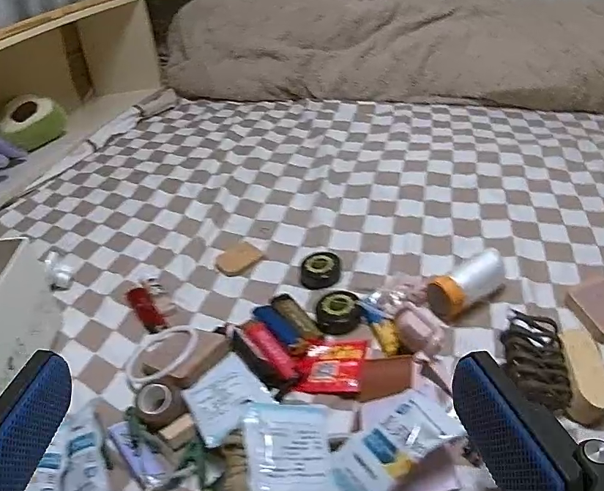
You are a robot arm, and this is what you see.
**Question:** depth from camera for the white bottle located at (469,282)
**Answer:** approx. 426 millimetres

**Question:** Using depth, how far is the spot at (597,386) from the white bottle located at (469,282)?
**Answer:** approx. 167 millimetres

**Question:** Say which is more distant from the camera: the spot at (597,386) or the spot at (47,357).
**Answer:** the spot at (597,386)

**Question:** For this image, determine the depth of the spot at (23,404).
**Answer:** approx. 79 millimetres

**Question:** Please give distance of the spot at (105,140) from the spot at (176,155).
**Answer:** approx. 197 millimetres

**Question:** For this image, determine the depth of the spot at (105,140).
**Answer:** approx. 870 millimetres

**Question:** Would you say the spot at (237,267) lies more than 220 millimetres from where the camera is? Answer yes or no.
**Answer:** yes

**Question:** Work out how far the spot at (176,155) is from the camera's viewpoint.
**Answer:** approx. 808 millimetres

